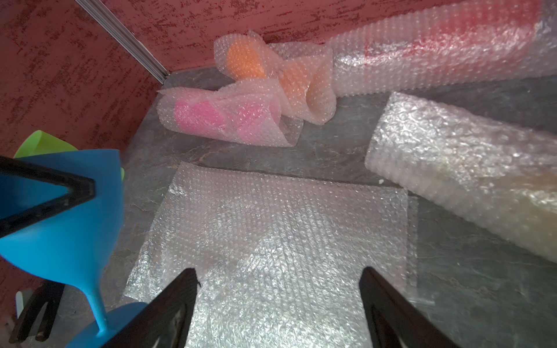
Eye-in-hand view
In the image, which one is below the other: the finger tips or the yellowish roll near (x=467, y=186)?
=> The finger tips appear below the yellowish roll near (x=467, y=186) in the image.
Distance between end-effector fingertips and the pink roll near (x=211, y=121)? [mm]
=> Looks like 316 millimeters.
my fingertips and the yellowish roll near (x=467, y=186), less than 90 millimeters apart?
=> nope
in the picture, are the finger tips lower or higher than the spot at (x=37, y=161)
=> The finger tips are lower in the picture.
